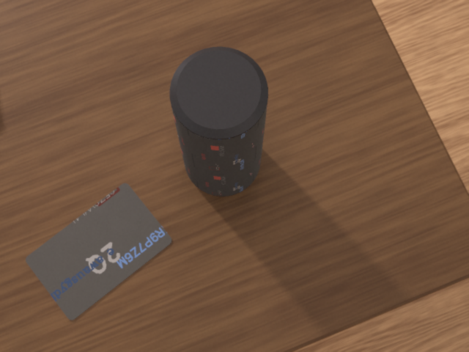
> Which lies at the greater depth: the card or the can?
the card
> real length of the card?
86 mm
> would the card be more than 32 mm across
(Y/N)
Y
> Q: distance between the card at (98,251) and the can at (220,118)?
165 mm
